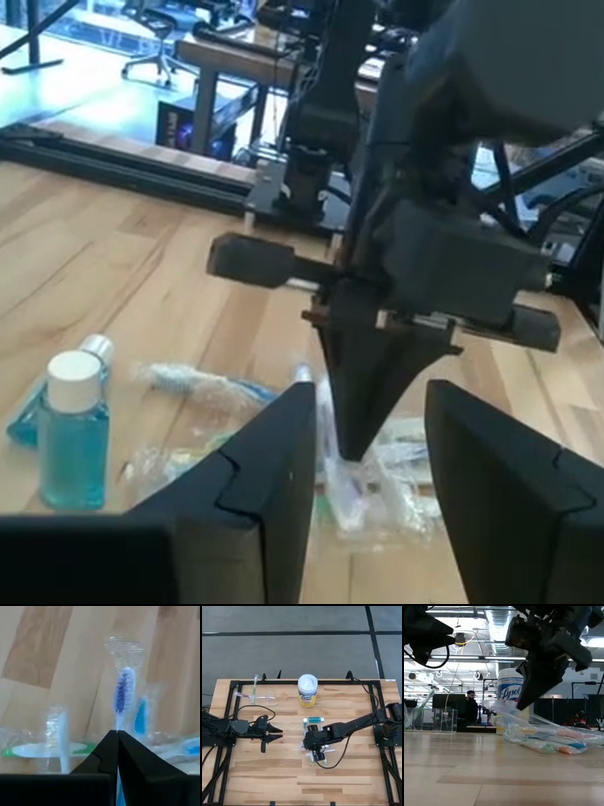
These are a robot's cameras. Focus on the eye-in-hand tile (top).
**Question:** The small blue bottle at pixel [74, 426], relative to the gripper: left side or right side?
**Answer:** left

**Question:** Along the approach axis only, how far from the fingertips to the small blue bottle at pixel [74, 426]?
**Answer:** 126 millimetres

